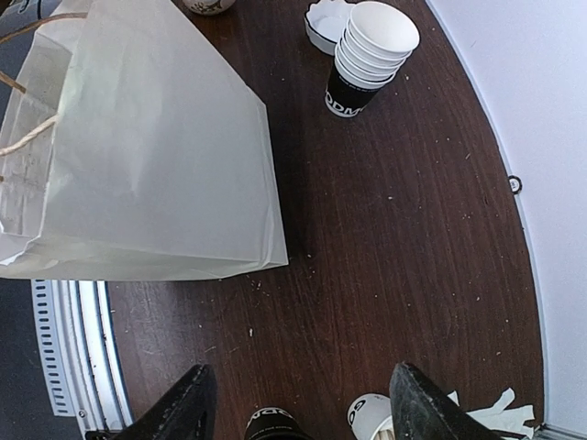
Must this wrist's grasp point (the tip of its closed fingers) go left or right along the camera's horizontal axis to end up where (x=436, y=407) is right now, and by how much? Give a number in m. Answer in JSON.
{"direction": "right", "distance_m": 0.033}

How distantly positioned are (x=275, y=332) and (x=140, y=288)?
0.18 meters

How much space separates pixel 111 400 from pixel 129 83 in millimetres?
387

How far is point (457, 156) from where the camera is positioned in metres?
0.50

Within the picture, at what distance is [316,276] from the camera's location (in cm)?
40.3

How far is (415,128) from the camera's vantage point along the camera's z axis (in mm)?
491

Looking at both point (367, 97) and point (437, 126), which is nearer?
point (367, 97)

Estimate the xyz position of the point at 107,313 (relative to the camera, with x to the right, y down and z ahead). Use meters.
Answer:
(-0.248, 0.124, 0.341)

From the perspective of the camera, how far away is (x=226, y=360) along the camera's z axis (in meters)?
0.36

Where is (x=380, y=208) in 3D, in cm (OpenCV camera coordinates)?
(11.9, -1.3, 44.2)

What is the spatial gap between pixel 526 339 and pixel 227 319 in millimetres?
525

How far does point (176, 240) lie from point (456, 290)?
42.1 centimetres

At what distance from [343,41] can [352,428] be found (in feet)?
1.59

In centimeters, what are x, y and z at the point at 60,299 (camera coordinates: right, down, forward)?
(-32.4, 11.1, 32.7)

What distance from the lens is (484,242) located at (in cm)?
46.5

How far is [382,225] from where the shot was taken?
1.433ft

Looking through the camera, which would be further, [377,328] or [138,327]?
[377,328]

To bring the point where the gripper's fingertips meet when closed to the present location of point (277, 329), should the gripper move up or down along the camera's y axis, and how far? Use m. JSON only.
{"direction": "down", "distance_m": 0.087}

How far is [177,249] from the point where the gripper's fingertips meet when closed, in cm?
12.0

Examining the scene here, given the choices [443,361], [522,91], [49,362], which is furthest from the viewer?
[522,91]

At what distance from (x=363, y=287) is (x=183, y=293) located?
23.7 centimetres

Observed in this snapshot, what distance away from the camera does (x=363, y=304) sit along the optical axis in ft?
1.32

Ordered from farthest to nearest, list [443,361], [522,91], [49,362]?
[522,91]
[443,361]
[49,362]

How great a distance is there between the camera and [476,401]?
1.299ft

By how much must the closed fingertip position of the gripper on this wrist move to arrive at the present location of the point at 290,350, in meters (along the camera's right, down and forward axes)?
(-0.012, 0.115, 0.281)

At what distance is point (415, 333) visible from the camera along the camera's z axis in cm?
40.7

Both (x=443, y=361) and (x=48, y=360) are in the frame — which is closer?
(x=48, y=360)
